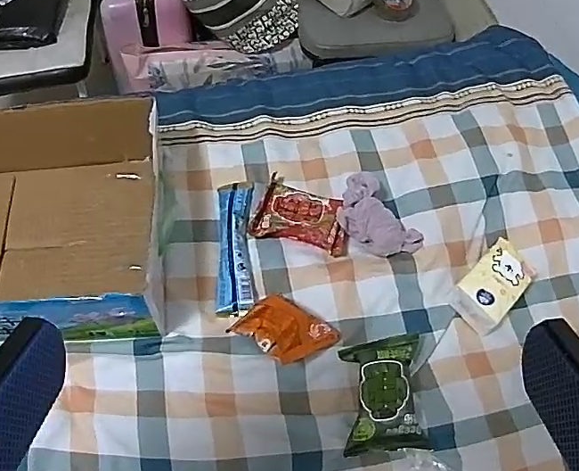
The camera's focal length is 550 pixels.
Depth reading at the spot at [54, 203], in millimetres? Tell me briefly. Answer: Around 646 mm.
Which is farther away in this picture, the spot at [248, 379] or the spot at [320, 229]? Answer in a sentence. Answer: The farther one is the spot at [320, 229].
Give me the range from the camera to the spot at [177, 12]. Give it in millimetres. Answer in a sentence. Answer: The camera is 1311 mm from the spot at [177, 12].
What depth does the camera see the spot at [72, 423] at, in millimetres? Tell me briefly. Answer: Estimated at 509 mm.
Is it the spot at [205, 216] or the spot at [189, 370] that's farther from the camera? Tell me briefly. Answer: Farther: the spot at [205, 216]
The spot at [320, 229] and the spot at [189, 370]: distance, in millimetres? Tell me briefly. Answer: About 218 mm apart.
